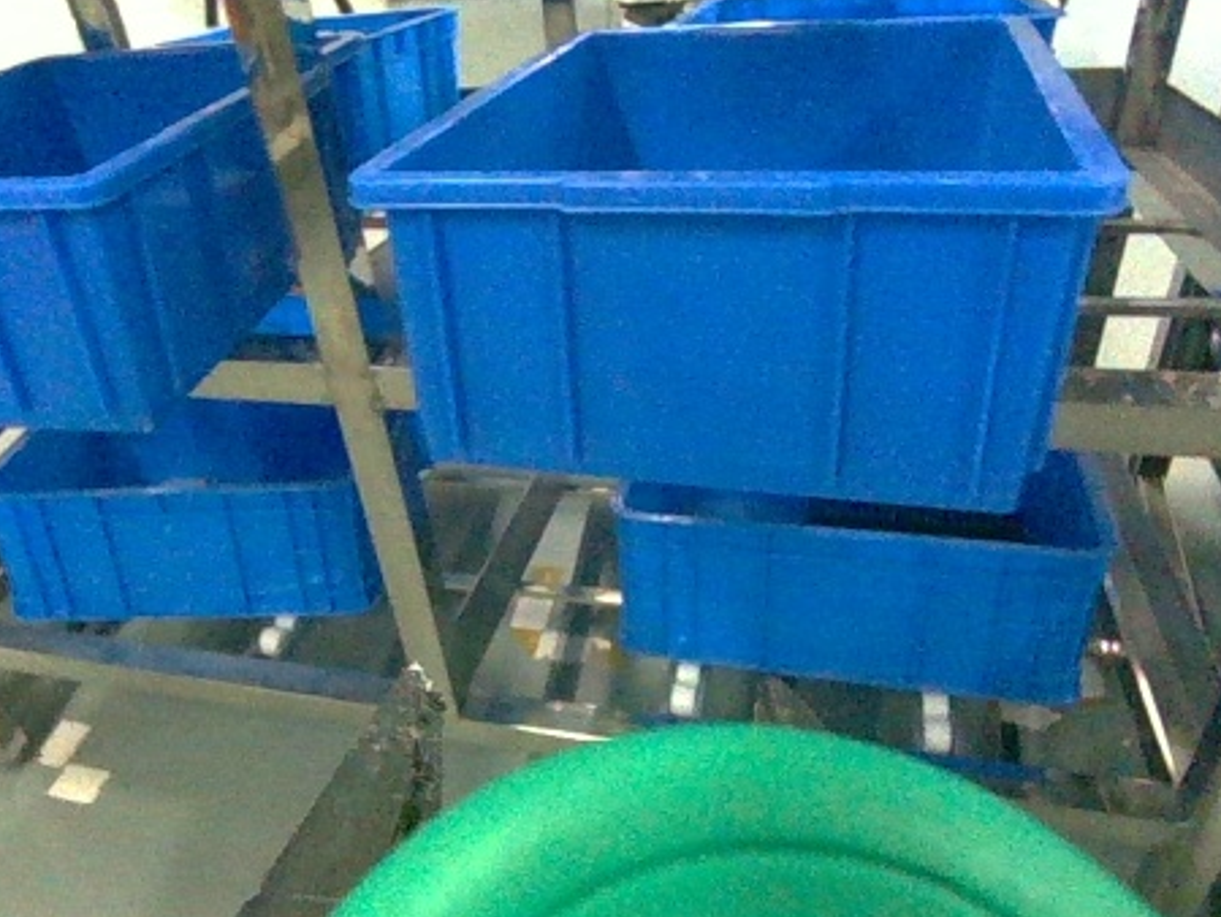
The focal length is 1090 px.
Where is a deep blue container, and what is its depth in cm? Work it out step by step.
Pixel: (679, 272)
Endpoints: (397, 264), (1086, 264)
Size in the image = 1086 − 397 = 689 px
Real size ≈ 32.9 cm
Distance = focal length × real size ÷ size in the image = 1090 × 32.9 ÷ 689 = 52.0 cm
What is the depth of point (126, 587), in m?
1.178
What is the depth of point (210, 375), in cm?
82.9
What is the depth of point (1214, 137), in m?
1.010
